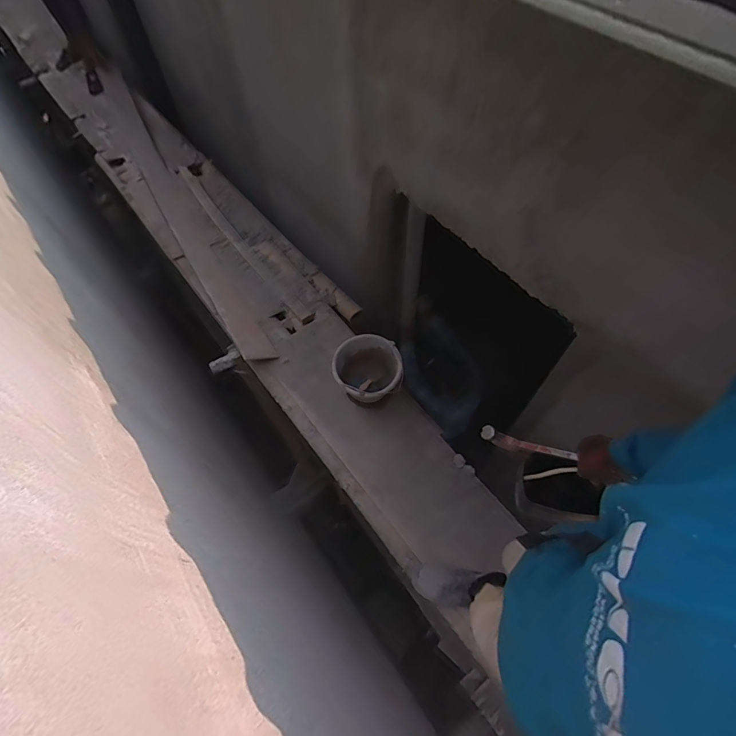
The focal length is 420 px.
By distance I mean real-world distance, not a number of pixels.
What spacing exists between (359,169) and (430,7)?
25.91 inches

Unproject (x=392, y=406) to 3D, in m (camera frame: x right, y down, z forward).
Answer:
(0.084, 0.134, 1.445)

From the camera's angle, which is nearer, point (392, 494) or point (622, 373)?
point (622, 373)

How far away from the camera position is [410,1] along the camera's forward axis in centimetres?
93.1

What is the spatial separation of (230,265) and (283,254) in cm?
24.5

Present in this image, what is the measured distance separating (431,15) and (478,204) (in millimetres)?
413

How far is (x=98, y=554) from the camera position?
352mm

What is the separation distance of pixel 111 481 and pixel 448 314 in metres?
1.706

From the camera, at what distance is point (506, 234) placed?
1.076m

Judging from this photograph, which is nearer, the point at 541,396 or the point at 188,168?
the point at 541,396

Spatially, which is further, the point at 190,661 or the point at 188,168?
the point at 188,168

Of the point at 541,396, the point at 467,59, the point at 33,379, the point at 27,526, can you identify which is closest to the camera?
the point at 27,526

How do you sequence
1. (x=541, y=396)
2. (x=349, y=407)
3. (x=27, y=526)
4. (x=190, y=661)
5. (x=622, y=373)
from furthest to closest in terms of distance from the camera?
(x=349, y=407) > (x=541, y=396) > (x=622, y=373) > (x=190, y=661) > (x=27, y=526)

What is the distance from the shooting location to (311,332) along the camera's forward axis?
164.2cm

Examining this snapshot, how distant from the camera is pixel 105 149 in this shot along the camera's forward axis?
212.0 cm

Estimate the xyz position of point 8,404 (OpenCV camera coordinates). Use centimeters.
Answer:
(-31.5, 3.2, 36.6)

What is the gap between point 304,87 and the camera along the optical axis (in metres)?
1.457

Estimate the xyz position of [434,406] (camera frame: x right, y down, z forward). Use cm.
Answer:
(35.9, 20.8, 224.7)

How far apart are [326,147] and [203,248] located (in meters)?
0.645

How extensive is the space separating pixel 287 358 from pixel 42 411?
3.856 feet

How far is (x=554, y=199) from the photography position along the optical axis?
85.0 cm

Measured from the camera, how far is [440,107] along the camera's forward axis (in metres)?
1.085

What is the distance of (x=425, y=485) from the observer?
1.349m
